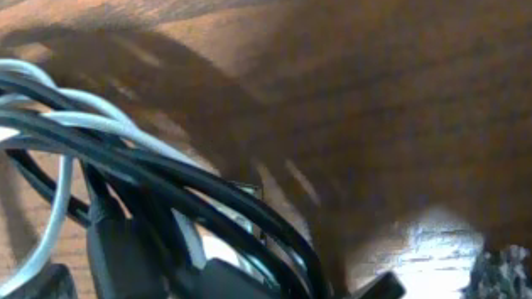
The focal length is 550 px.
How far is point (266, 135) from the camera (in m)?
0.117
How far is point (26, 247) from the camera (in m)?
0.175
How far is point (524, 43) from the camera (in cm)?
8.7
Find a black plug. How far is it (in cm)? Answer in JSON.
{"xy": [129, 281], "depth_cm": 10.3}
